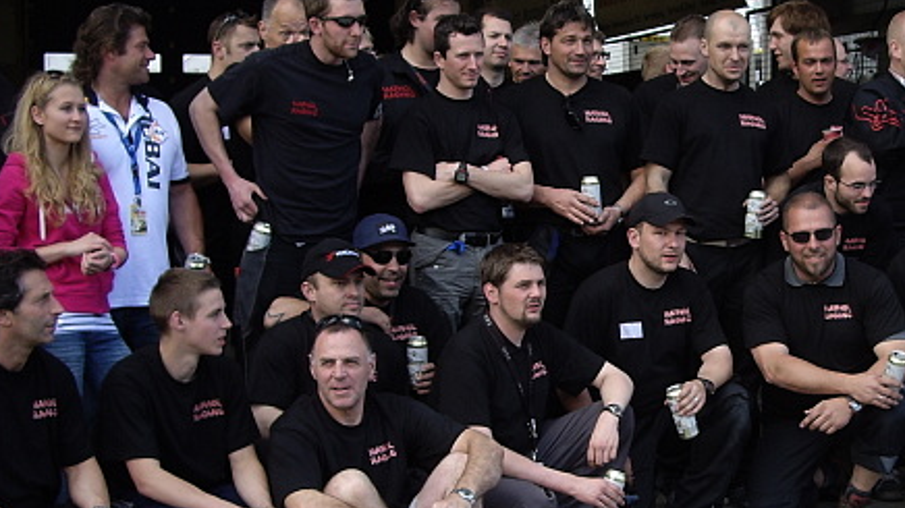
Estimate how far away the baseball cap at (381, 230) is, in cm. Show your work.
Edges: (352, 242), (409, 232)
Physical size ~ 18.2 cm
Apparent size = sqrt((409 - 352)**2 + (242 - 232)**2) = 58 px
Focal length ~ 1820 px
Depth = focal length * physical size / apparent size = 1820 * 18.2 / 58 = 571.1 cm
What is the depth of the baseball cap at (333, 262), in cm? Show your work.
Edges: (301, 269), (365, 267)
Physical size ~ 19.1 cm
Apparent size = sqrt((365 - 301)**2 + (269 - 267)**2) = 64 px
Depth = focal length * physical size / apparent size = 1820 * 19.1 / 64 = 543.2 cm
